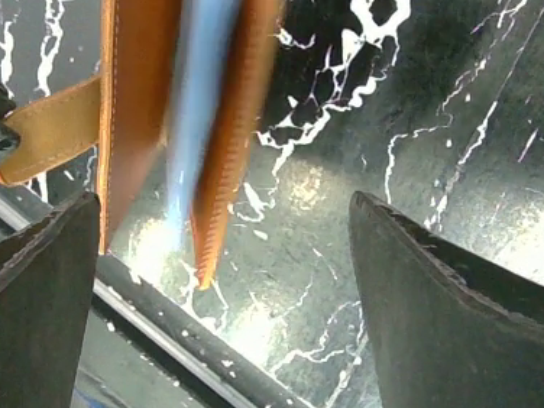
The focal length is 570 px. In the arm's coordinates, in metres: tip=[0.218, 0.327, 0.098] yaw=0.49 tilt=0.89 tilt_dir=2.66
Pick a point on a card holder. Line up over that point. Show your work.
Card holder: at (119, 107)
Where the gripper would land: (355, 154)
Gap right in the image ≈ -0.024 m
Gap up in the image ≈ 0.027 m
Image right, in the arm's axes = (cos(yaw), sin(yaw)) = (cos(0.49), sin(0.49)) = (0.882, 0.471)
Image up, in the arm's axes = (-sin(yaw), cos(yaw)) = (-0.471, 0.882)
Move = gap right × image right + gap up × image up = -0.024 × (0.882, 0.471) + 0.027 × (-0.471, 0.882) = (-0.034, 0.013) m
Target = tip + move = (0.218, 0.327) + (-0.034, 0.013) = (0.184, 0.340) m
Length of the move = √((-0.034)² + 0.013²) = 0.036 m
Lined up before the move (within 0.02 m)? 0.036 ≥ 0.02, so no
